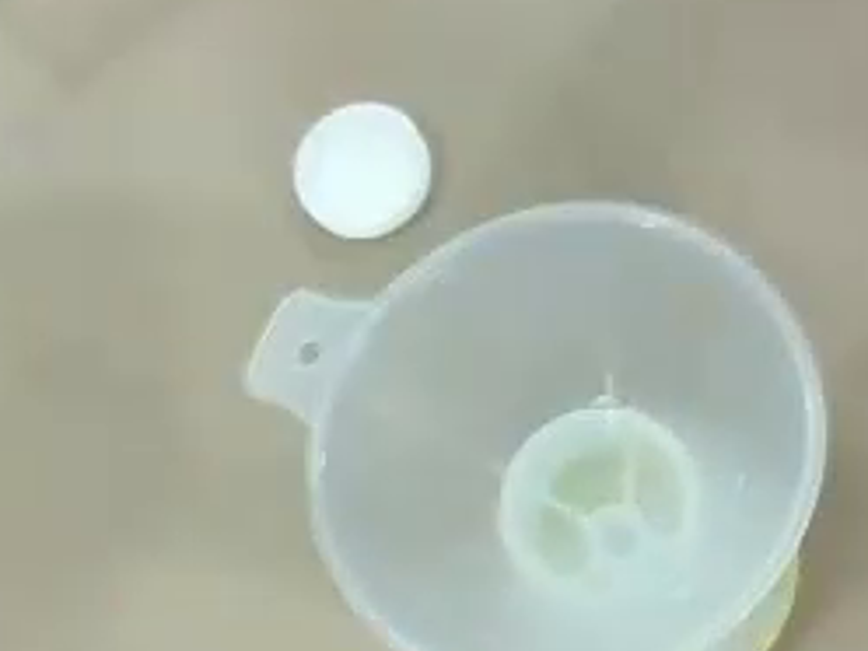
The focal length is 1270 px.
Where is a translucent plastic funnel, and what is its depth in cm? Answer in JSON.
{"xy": [565, 453], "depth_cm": 29.0}
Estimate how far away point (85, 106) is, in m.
0.524
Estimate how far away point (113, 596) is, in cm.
48.4
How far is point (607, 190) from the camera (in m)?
0.473
